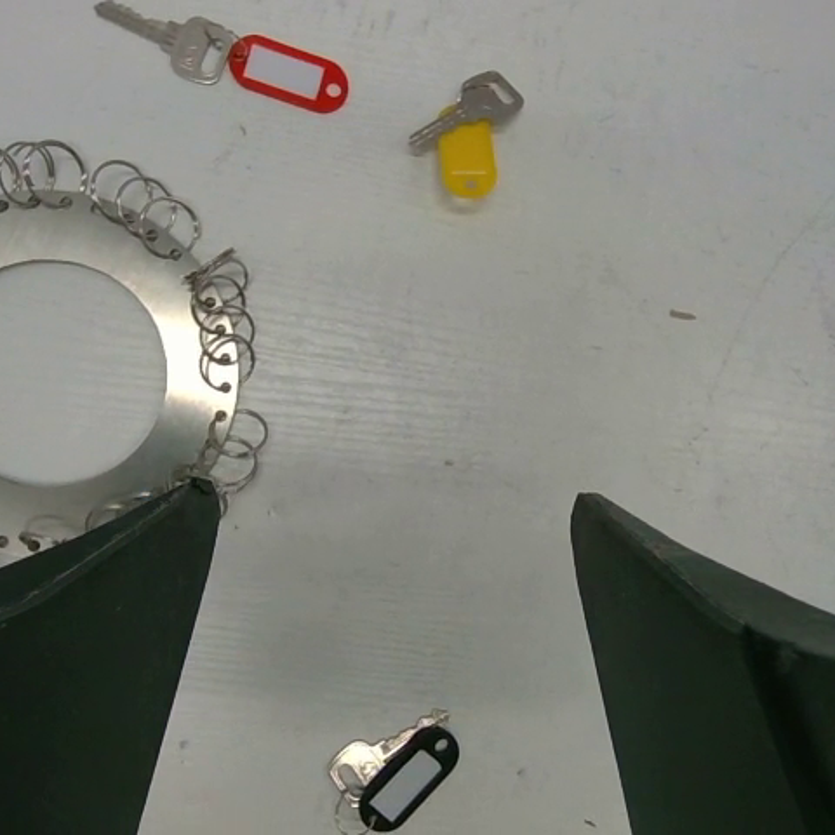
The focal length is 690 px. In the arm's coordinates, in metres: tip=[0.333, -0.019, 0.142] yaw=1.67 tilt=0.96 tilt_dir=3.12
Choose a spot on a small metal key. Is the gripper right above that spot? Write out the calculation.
Small metal key: at (187, 42)
Spot straight below the gripper: (351, 486)
Gap right in the picture ≈ -0.069 m
Gap up in the picture ≈ 0.176 m
Picture right, in the arm's axes = (cos(yaw), sin(yaw)) = (cos(1.67), sin(1.67)) = (-0.099, 0.995)
Picture up, in the arm's axes = (-sin(yaw), cos(yaw)) = (-0.995, -0.099)
Move = gap right × picture right + gap up × picture up = -0.069 × (-0.099, 0.995) + 0.176 × (-0.995, -0.099) = (-0.168, -0.086) m
Target = tip + move = (0.333, -0.019) + (-0.168, -0.086) = (0.165, -0.105) m
Distance to move = √((-0.168)² + (-0.086)²) = 0.189 m
Lined up (within 0.02 m)? 0.189 ≥ 0.02, so no
